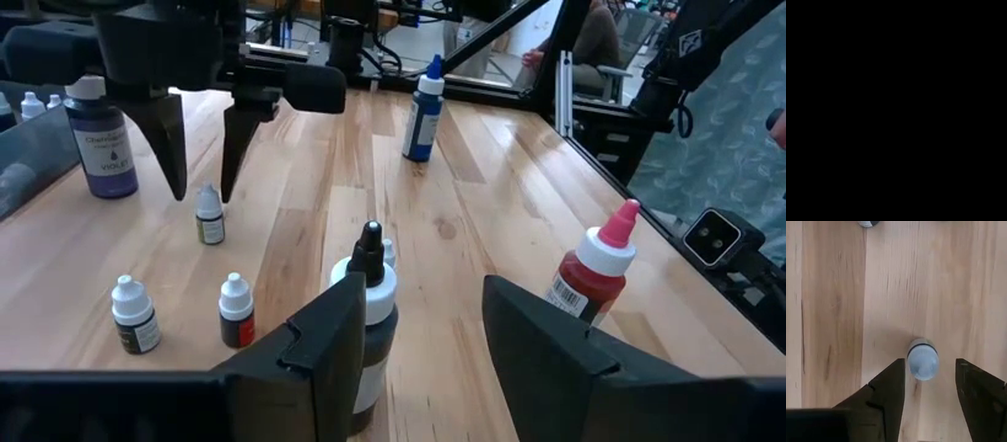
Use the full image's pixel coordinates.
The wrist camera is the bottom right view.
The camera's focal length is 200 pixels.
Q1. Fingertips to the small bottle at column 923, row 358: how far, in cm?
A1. 0.9

